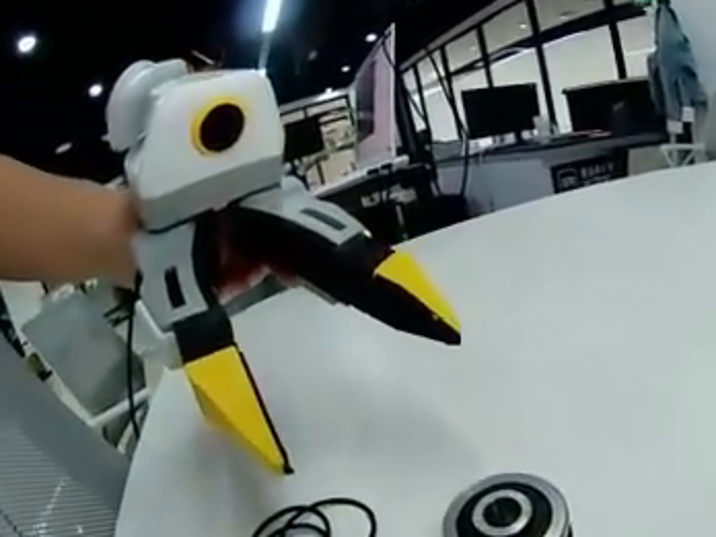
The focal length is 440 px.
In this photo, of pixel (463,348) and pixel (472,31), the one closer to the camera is pixel (463,348).
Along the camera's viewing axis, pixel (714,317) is 0.196 m out.
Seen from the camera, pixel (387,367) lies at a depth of 0.283 m.
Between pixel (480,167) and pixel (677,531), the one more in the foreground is pixel (677,531).
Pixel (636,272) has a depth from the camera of 0.292 m.
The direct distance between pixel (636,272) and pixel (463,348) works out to 0.160 m.
